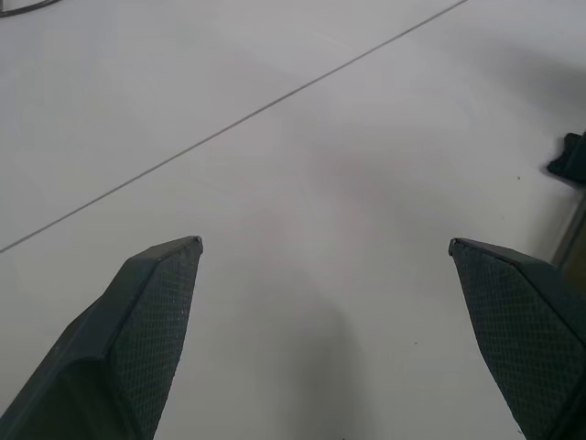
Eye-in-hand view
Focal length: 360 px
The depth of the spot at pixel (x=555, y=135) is nineteen centimetres.
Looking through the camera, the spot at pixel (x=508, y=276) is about seven centimetres away.
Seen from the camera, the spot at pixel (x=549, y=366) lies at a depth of six centimetres.
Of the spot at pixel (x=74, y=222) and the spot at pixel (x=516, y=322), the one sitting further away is the spot at pixel (x=74, y=222).
